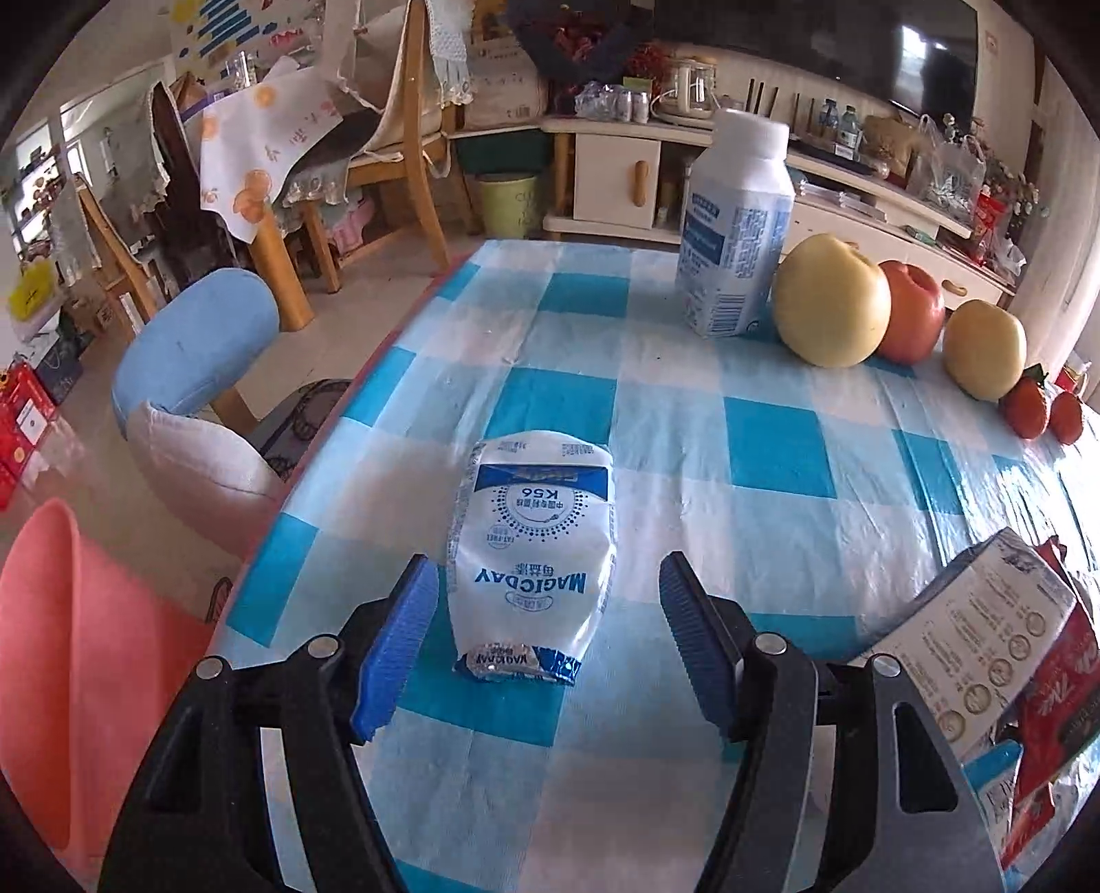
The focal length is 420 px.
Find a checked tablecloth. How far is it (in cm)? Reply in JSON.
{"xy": [777, 447], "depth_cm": 18.3}
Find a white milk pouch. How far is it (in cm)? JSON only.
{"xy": [533, 557], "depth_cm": 12.9}
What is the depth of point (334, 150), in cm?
85.1
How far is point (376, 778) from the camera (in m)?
0.100
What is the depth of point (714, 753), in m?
0.105
